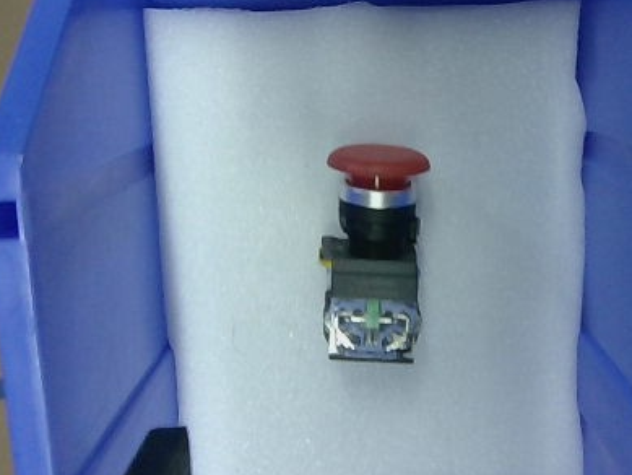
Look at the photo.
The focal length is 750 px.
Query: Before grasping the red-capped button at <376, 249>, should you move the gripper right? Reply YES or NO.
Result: NO.
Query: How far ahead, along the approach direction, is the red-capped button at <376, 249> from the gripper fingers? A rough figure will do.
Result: 12 cm.
